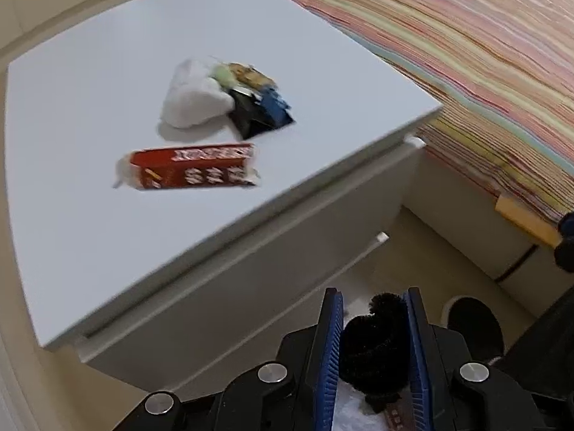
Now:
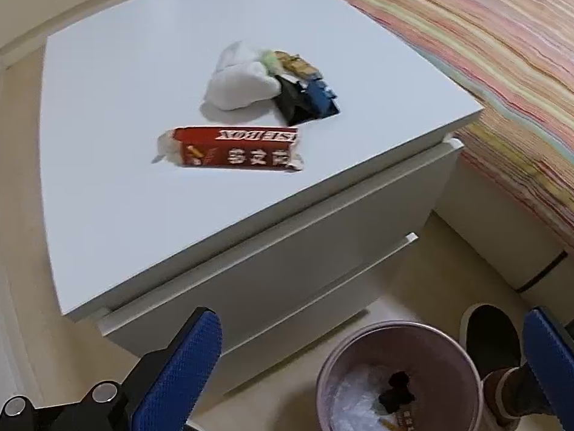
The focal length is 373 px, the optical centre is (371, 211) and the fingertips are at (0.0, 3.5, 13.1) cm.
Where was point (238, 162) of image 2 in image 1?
[196, 181]
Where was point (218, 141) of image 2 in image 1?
[175, 162]
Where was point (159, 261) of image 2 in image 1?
[127, 287]
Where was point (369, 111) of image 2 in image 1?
[325, 117]
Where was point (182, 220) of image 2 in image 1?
[146, 245]
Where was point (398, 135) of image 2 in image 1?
[356, 141]
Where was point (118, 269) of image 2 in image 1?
[93, 297]
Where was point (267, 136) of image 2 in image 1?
[222, 154]
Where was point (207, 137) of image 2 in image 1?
[164, 159]
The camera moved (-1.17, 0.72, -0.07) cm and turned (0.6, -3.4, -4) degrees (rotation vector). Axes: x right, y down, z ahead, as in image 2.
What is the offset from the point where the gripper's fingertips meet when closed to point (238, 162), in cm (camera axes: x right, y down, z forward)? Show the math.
Match in image 1: (196, 181)
Lens distortion: too large to triangulate
Depth ≈ 22.4 cm
Right of the camera ≈ -8.4 cm
Down from the camera ≈ -3.1 cm
From the fingertips = (right, down, depth) - fingertips = (-8.4, -3.1, 22.4) - (0.0, 3.5, 13.1) = (-8.4, -6.6, 9.3) cm
If I closed now, would that point be between the fingertips? no
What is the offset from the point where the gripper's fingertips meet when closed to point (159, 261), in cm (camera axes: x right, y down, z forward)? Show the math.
Match in image 1: (127, 287)
Lens distortion: too large to triangulate
Depth ≈ 18.4 cm
Right of the camera ≈ -11.9 cm
Down from the camera ≈ 2.8 cm
From the fingertips = (right, down, depth) - fingertips = (-11.9, 2.8, 18.4) - (0.0, 3.5, 13.1) = (-11.9, -0.7, 5.3) cm
If I closed now, would that point be between the fingertips? no
